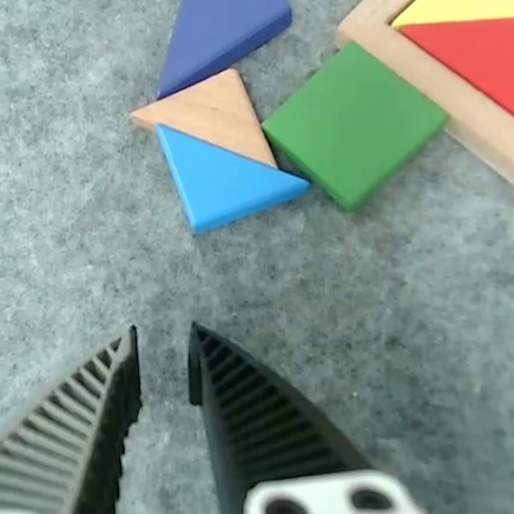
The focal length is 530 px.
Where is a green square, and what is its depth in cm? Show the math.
Location: (354, 122)
Endpoints: (304, 171), (401, 78)
Apparent span = √((401 − 304)² + (171 − 78)²) = 134 px
True span ≈ 3.5 cm
Distance = focal length × true span / apparent span = 530 × 3.5 / 134 = 13.8 cm
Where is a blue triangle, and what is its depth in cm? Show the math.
Location: (226, 186)
Endpoints: (204, 230), (234, 153)
Apparent span = √((234 − 204)² + (230 − 153)²) = 83 px
True span ≈ 2.3 cm
Distance = focal length × true span / apparent span = 530 × 2.3 / 83 = 14.7 cm
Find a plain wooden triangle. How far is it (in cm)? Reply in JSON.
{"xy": [212, 110], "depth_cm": 15.5}
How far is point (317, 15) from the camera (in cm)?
16.1
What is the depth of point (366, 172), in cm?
14.2
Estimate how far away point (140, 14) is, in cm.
17.5
